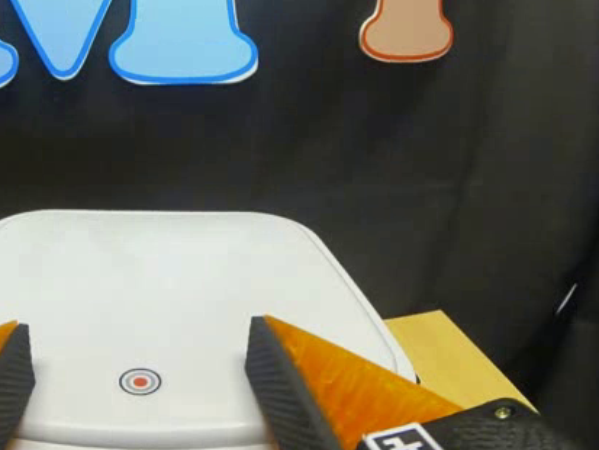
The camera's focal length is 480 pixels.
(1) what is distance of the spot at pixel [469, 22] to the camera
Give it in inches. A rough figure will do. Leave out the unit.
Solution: 20
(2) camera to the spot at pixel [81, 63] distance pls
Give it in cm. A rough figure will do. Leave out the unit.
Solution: 36
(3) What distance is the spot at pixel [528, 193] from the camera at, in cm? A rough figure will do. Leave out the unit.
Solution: 62
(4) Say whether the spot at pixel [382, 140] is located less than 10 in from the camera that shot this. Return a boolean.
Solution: False
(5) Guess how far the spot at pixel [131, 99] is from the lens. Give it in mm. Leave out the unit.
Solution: 401
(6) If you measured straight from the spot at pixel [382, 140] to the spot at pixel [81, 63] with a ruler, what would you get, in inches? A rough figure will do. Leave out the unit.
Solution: 14
